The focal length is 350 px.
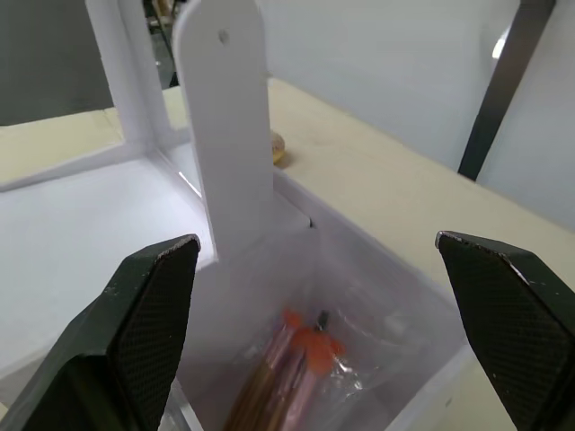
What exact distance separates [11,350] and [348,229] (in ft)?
0.57

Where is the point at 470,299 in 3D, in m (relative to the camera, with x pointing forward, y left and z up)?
(0.087, -0.046, -0.022)

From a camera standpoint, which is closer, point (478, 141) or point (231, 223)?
point (231, 223)

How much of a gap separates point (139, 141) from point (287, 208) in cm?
14.6

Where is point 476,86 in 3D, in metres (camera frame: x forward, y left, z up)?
(0.552, -0.300, 0.200)

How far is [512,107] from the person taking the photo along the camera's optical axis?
0.55 metres

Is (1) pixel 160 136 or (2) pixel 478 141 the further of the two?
(2) pixel 478 141

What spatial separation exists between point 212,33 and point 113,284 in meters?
0.09

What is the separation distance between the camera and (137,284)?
0.07 meters

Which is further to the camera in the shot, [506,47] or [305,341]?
[506,47]

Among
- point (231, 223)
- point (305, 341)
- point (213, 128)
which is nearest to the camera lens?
point (213, 128)

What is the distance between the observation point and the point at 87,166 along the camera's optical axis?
0.27 metres

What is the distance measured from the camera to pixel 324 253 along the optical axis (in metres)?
0.24

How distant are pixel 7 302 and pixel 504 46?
62.0 centimetres

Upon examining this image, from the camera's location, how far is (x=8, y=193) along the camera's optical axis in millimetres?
243

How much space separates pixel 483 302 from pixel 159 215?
19.3cm

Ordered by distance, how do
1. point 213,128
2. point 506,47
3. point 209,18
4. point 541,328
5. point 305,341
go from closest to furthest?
point 541,328, point 209,18, point 213,128, point 305,341, point 506,47

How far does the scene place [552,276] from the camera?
0.07 metres

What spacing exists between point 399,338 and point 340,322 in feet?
0.16

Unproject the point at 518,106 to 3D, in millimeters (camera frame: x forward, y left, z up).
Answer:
(540, -361, 165)

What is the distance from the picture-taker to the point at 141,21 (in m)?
0.23

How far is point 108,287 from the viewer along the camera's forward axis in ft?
0.22

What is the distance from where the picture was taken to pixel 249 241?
0.19 m
